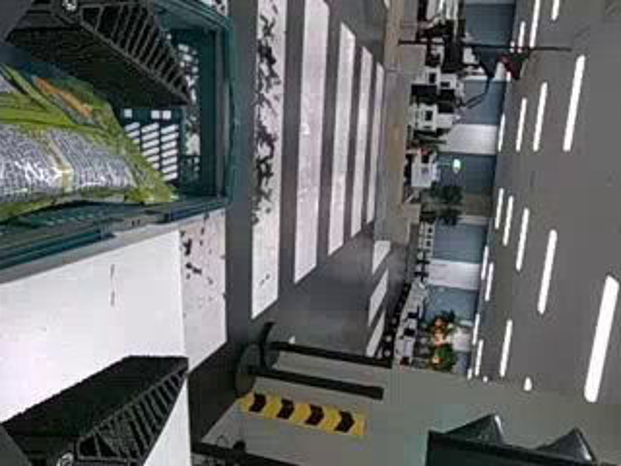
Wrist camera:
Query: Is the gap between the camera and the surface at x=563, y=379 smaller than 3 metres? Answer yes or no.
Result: No.
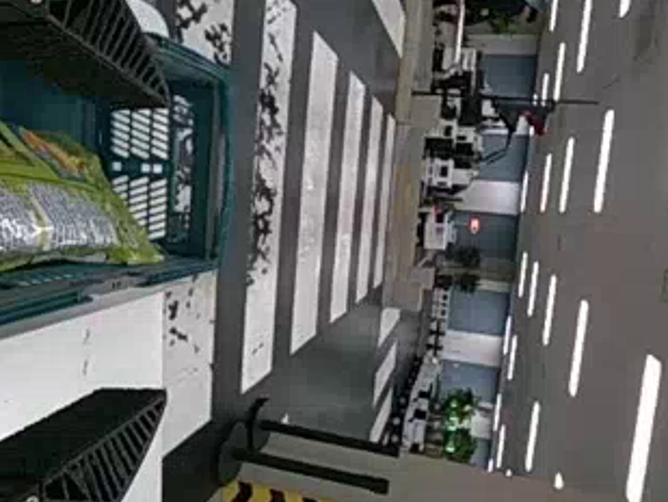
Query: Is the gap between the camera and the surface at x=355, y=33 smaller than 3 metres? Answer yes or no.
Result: No.
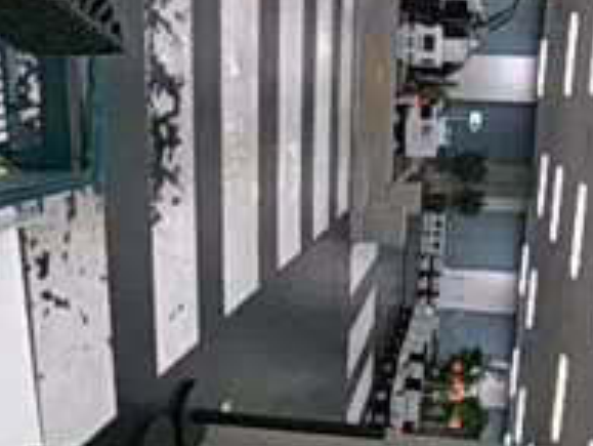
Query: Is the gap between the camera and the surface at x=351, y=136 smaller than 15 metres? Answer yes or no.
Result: Yes.
